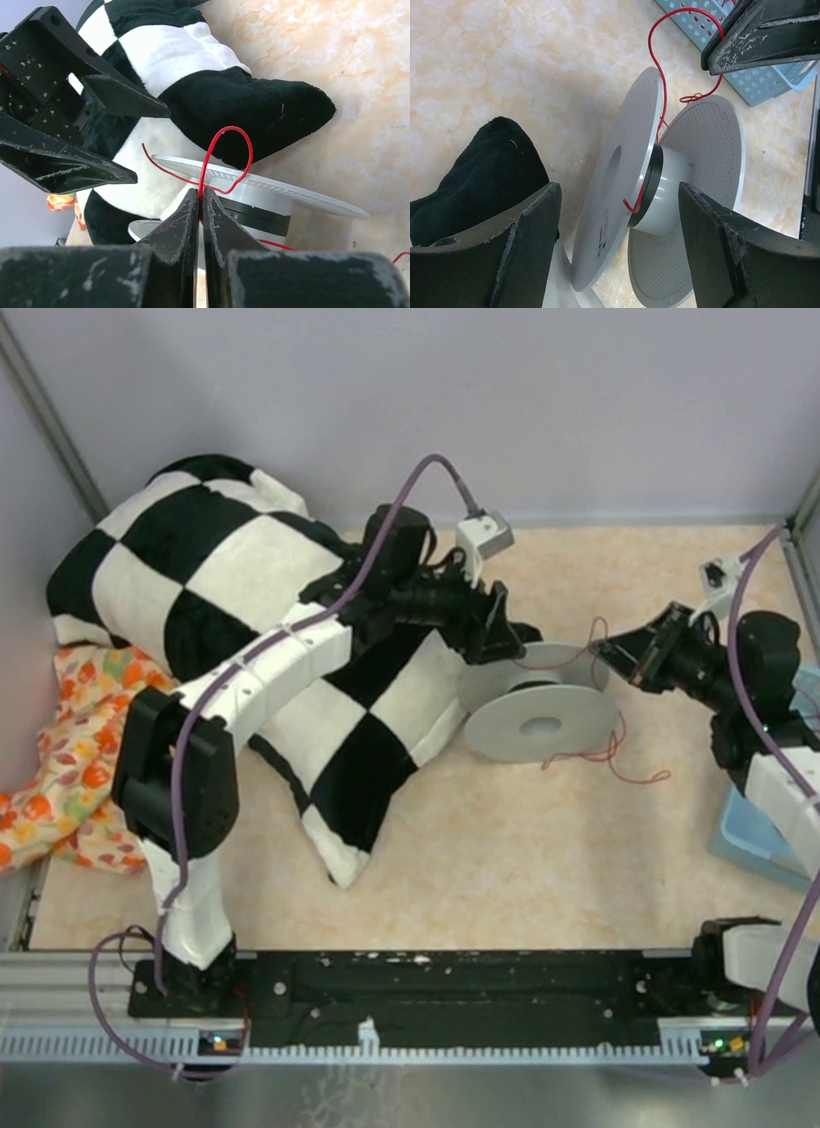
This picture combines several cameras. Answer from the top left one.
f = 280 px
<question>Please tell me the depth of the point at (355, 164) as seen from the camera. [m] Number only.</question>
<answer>0.300</answer>
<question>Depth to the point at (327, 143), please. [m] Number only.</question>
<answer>0.330</answer>
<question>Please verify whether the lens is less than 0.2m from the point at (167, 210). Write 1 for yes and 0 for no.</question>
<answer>0</answer>
